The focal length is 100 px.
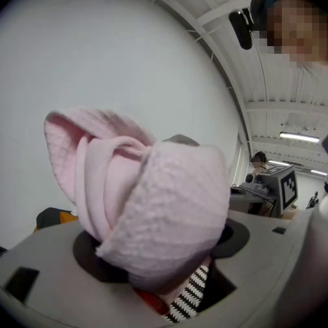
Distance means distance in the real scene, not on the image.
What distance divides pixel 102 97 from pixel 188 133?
796 millimetres

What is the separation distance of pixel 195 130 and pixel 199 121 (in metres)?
0.138

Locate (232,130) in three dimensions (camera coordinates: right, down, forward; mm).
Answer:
(1591, -751, 1918)

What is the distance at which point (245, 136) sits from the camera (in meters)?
3.208

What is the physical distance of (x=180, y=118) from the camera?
0.844 m

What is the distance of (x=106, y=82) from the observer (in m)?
0.420

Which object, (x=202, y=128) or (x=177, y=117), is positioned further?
(x=202, y=128)

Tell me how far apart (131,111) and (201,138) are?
0.840 meters

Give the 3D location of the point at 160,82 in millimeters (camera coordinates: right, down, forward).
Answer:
(-20, -657, 645)

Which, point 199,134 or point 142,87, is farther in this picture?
point 199,134

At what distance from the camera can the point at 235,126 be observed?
2036 mm

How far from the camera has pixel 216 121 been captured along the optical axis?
1.319m

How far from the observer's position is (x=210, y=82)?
1.089 meters

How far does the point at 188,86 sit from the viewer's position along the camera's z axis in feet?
2.741

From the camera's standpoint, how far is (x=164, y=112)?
0.730m

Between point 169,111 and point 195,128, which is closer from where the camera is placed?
point 169,111

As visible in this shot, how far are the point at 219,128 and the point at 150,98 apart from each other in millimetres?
1296
